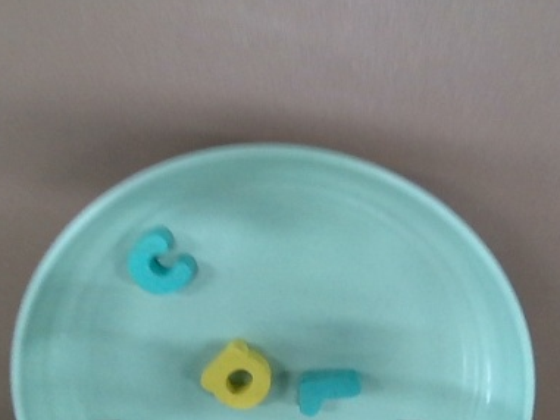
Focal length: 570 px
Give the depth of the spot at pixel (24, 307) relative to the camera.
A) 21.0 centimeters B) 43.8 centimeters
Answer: A
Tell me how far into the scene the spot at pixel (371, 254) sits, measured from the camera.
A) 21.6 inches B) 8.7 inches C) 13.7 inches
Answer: B
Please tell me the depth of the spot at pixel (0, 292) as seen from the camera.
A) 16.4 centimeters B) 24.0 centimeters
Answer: B
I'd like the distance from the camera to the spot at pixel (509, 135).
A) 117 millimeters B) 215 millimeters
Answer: B
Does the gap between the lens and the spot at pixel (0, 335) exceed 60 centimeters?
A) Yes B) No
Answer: B
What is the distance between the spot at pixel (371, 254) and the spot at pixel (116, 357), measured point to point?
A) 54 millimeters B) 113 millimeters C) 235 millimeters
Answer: B
